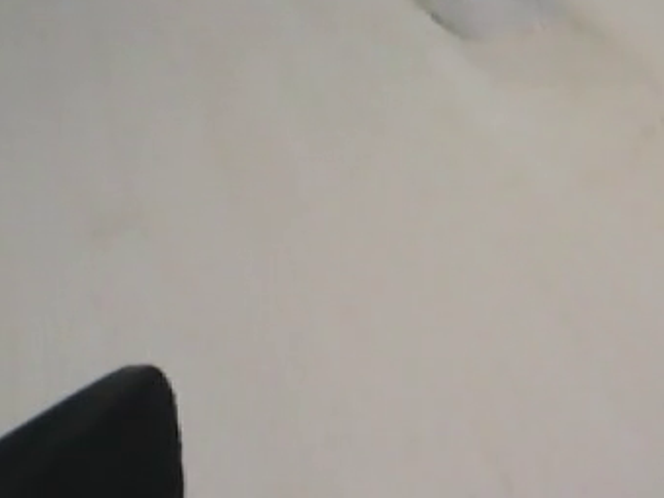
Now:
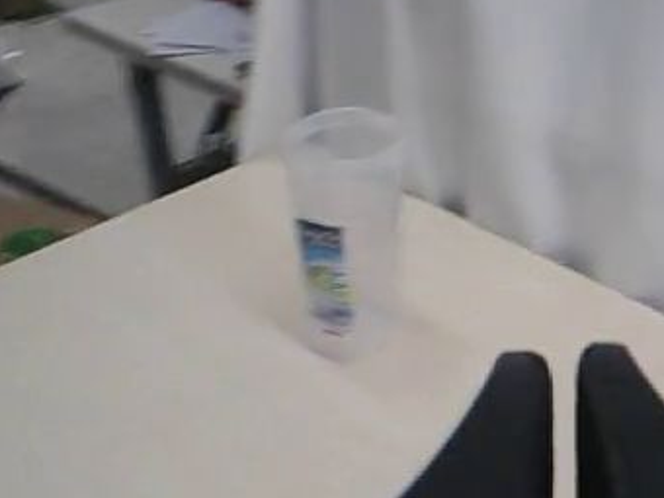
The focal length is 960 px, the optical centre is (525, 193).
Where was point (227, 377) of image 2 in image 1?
[311, 18]
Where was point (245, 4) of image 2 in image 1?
out of view
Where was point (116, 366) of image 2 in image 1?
out of view
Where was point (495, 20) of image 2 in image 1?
out of view
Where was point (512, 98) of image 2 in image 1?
out of view
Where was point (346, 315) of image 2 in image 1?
out of view
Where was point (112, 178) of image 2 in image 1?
out of view
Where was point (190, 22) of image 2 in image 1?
out of view
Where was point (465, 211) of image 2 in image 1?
out of view
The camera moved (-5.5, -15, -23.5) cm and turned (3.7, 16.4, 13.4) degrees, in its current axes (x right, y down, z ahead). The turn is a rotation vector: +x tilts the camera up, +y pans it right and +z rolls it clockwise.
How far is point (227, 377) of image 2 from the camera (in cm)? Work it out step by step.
Same point in image 1: (311, 18)
Lens distortion: small
Corrected for the turn = (311, 18) rotated by (-3.7, -16.4, -13.4) degrees = (-34, 159)
Disparity in x = -34 - 227 = -261 px
Pixels from centre = -34 - 525 = -559 px
Depth = (focal length * move right - pixels from centre * move ahead) / disparity = (960 * (-5.5) - (-559) * (-23.5)) / (-261) = (-5280 - 13136.5) / (-261) = -18416.5 / (-261) = 70.6 cm
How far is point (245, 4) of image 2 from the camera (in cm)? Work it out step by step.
Same point in image 1: out of view, so can't triangulate
Depth ≈ 142.5 cm
